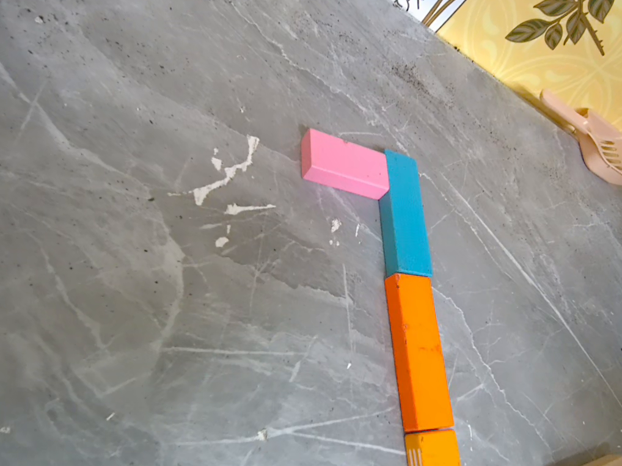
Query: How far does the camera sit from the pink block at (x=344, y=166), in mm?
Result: Looks like 267 mm.
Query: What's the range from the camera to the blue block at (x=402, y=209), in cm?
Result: The camera is 28.4 cm from the blue block at (x=402, y=209).
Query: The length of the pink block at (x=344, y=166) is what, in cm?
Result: Maybe 6.3 cm.
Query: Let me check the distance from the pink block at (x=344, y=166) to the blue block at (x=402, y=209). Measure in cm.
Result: Best guess: 4.9 cm.
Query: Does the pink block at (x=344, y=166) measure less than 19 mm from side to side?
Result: no
